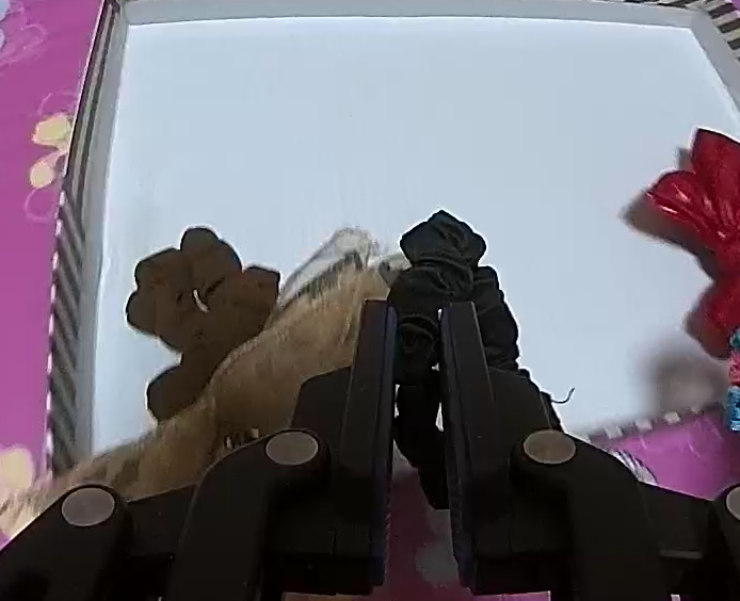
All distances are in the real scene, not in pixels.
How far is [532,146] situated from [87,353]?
20.5 centimetres

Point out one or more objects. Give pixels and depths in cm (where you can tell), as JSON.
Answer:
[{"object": "brown flower-shaped hair clip", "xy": [197, 298], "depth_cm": 21.8}, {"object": "black scrunchie", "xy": [448, 282], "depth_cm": 13.5}, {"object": "tan mesh bow", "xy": [251, 378]}]

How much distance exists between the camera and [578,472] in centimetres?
7.9

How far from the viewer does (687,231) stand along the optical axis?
0.894ft

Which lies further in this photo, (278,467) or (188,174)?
(188,174)

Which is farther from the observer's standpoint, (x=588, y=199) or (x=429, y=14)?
(x=429, y=14)

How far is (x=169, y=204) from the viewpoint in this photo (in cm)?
25.2

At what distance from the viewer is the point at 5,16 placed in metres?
0.277

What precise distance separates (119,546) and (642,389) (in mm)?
213

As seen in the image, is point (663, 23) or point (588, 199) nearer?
point (588, 199)

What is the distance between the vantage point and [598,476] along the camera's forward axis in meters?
0.078

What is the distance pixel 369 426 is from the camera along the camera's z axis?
0.091 meters

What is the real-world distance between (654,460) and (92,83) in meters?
0.263

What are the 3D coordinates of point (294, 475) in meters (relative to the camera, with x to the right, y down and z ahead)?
(-0.010, 0.022, 0.081)

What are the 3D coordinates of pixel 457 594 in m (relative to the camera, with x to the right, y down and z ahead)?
(0.027, 0.099, 0.202)

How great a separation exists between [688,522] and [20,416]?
213 mm

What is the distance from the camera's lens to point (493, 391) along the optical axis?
9.6cm

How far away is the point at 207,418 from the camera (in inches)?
6.68
